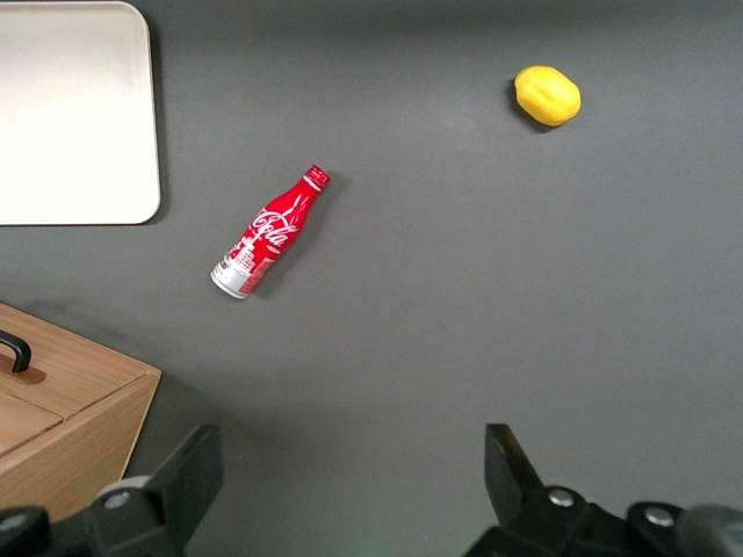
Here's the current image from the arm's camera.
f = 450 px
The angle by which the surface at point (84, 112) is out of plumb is 90 deg.
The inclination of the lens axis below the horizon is 84 deg.
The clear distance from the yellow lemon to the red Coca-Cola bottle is 9.5 inches.
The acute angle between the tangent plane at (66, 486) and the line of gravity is 2 deg.
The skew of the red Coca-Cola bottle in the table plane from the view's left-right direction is 50 deg.
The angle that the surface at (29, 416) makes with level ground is 86 deg.
